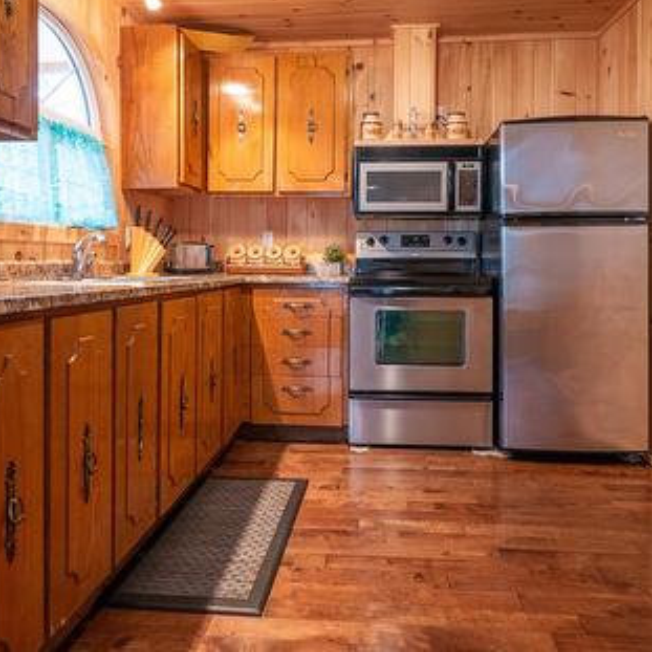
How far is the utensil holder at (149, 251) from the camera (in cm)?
318.6
